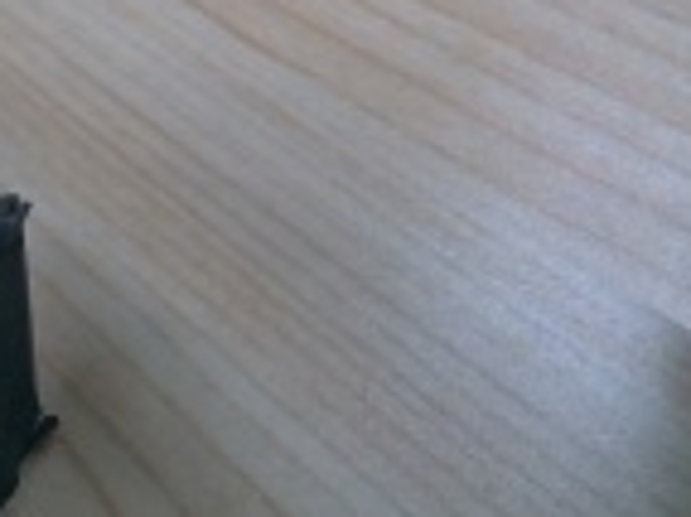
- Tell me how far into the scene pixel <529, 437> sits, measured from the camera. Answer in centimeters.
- 10.5cm
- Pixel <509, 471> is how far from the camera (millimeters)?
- 104mm
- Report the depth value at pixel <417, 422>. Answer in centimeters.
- 10.5cm
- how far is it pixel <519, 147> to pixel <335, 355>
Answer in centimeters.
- 3.3cm
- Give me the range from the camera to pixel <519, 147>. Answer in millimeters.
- 120mm
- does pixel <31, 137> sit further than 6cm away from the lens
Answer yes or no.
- yes
